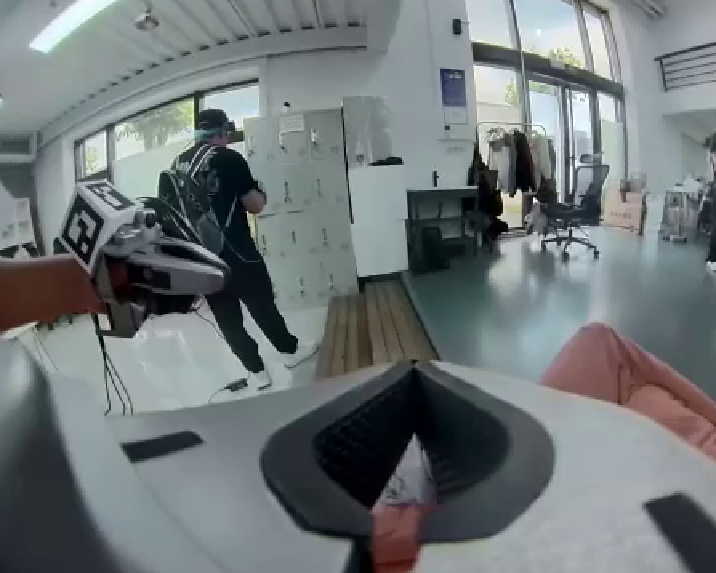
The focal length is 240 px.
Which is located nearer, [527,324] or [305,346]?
[527,324]

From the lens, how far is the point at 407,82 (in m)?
1.916

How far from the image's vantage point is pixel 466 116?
202.5cm

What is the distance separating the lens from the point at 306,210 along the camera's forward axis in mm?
2108

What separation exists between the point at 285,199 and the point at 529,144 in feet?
8.801

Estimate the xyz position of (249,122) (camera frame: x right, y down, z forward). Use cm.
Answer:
(-104.0, -138.7, 180.6)

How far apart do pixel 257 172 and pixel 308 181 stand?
0.479m

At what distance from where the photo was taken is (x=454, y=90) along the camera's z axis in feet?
6.280

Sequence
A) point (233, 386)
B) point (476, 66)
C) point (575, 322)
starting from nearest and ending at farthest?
point (575, 322)
point (233, 386)
point (476, 66)

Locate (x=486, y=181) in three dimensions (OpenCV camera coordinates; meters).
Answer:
(1.349, -1.104, 2.144)

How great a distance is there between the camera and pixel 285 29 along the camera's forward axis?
1650 mm

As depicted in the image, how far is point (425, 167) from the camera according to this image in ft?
7.457

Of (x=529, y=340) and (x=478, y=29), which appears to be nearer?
(x=529, y=340)

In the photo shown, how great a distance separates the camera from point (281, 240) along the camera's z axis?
2.214 meters

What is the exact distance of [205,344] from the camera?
6.700 feet

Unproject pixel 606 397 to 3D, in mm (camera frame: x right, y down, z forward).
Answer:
(335, 183, 224)

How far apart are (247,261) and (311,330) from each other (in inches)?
38.53

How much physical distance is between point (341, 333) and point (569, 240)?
2.517 m

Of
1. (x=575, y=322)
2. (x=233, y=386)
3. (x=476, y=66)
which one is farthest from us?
(x=476, y=66)

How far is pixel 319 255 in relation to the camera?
226.9 cm

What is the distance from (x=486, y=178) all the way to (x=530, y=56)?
214.0 centimetres

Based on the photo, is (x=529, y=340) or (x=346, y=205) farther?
(x=346, y=205)

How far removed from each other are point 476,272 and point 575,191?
1.678 metres
